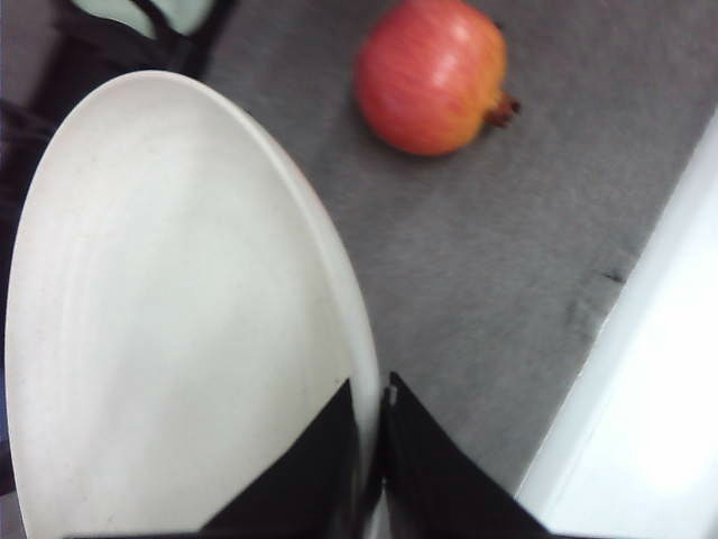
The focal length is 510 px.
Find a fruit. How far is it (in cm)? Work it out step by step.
Pixel: (430, 67)
Edge pixels: (355, 92), (505, 59)
Size in the image = √((505 - 355)² + (92 - 59)²) = 154 px
Physical size ≈ 7.7 cm
Distance from the camera = focal length · physical size / size in the image = 510 · 7.7 / 154 = 25.5 cm
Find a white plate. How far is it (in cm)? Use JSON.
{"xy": [187, 322], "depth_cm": 18.1}
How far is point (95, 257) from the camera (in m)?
0.214
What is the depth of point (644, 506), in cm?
25.7
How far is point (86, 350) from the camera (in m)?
0.222
